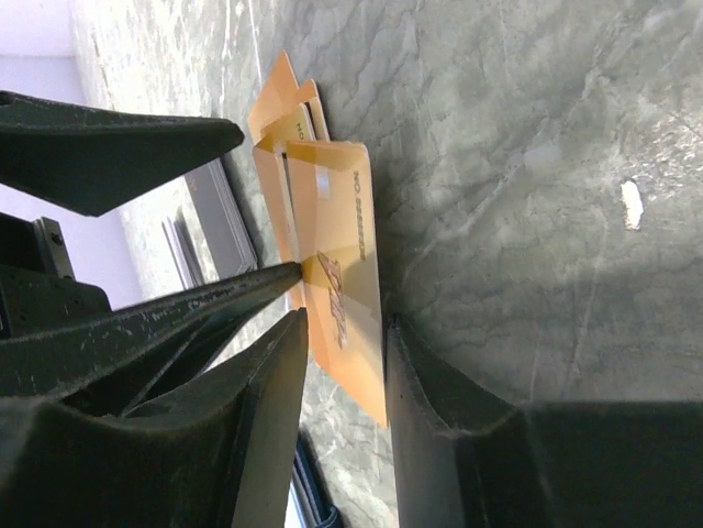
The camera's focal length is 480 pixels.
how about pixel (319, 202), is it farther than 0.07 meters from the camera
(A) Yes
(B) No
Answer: A
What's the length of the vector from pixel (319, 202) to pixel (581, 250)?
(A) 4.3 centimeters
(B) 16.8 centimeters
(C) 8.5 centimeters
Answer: C
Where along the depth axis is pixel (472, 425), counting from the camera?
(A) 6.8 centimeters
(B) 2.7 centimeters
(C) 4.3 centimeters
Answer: A
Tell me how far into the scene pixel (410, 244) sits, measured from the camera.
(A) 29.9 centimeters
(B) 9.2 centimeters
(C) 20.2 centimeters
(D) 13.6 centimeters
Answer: D
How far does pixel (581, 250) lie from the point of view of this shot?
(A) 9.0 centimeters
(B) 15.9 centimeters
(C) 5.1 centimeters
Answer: A
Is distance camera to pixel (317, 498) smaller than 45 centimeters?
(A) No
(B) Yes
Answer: B
